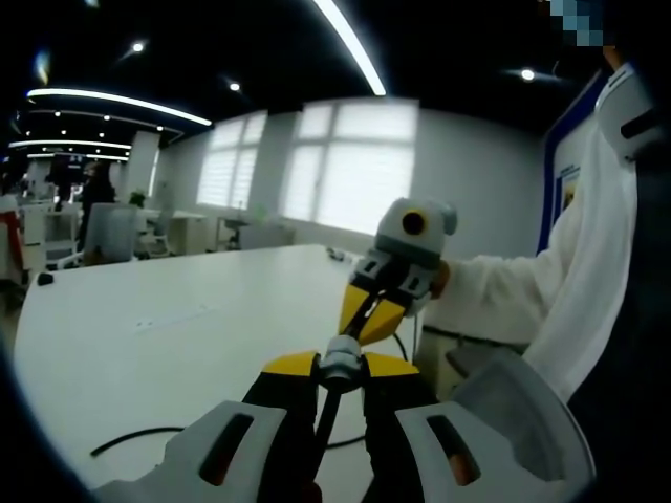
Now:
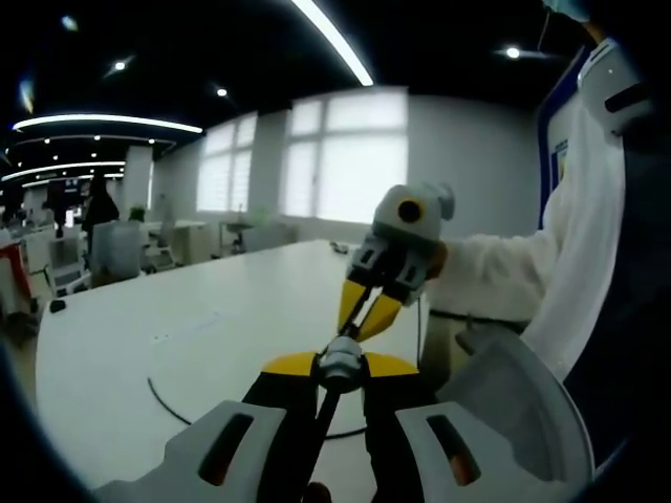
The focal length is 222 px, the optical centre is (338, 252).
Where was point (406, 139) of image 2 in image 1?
[413, 152]
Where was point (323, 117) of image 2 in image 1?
[332, 123]
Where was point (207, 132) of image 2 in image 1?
[215, 125]
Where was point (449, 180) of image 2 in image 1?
[453, 197]
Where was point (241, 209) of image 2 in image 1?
[241, 206]
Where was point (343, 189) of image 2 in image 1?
[345, 196]
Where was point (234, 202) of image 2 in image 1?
[234, 199]
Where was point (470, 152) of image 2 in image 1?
[475, 170]
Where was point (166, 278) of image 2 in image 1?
[158, 265]
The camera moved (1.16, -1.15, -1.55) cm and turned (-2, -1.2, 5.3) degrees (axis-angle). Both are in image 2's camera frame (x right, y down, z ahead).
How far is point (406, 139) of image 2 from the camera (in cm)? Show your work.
In image 1: (413, 152)
Lens distortion: too large to triangulate
Depth by eye ≈ 218.1 cm
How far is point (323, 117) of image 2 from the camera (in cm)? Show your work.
In image 1: (332, 123)
Lens distortion: too large to triangulate
Depth by eye ≈ 250.4 cm
